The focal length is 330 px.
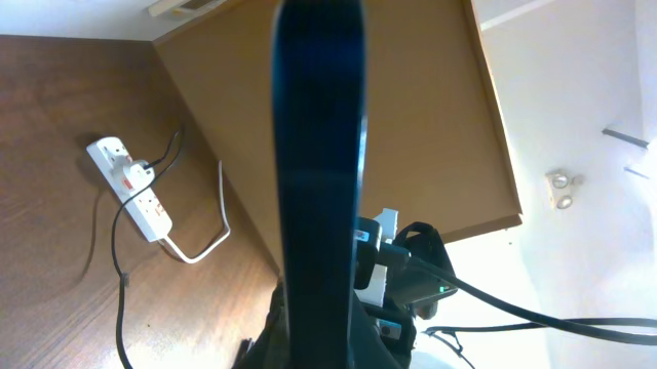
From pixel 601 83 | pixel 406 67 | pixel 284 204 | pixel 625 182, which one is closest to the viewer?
pixel 284 204

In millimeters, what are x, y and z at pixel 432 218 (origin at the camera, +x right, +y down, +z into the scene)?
(307, 100, 987)

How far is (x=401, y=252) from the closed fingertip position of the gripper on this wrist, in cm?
13.1

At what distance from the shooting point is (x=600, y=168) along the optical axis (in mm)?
2543

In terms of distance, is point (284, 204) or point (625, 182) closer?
point (284, 204)

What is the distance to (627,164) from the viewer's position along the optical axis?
252.1cm

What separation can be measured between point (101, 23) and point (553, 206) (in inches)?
121.32

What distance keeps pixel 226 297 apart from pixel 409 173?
1.901 ft

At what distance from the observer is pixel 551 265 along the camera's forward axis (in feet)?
9.35

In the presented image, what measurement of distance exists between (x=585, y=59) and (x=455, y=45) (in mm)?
2144

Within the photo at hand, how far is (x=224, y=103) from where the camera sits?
0.94 m

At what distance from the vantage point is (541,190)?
8.646 feet

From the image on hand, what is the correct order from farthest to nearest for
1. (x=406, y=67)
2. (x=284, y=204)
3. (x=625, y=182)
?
(x=625, y=182)
(x=406, y=67)
(x=284, y=204)

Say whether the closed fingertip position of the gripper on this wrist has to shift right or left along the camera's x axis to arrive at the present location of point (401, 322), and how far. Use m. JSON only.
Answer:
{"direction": "right", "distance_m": 0.051}

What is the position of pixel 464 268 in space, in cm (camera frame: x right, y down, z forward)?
(118.1, 72.3, 289.6)

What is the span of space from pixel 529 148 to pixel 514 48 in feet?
2.45

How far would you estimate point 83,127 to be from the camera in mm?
583

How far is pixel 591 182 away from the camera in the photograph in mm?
2587

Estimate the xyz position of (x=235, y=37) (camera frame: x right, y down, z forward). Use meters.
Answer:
(-0.248, -0.393, 0.881)

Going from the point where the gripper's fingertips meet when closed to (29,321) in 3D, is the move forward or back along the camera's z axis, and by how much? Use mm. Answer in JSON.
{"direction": "forward", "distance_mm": 310}

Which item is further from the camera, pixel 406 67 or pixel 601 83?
pixel 601 83

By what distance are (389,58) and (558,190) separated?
2473 millimetres

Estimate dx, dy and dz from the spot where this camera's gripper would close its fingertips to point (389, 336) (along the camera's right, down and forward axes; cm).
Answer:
(4.2, 6.9, 13.0)

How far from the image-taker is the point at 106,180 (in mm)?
589

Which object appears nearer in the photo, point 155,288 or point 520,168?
point 155,288

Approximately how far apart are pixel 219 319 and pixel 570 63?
273.5cm

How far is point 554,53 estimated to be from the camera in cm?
227.9
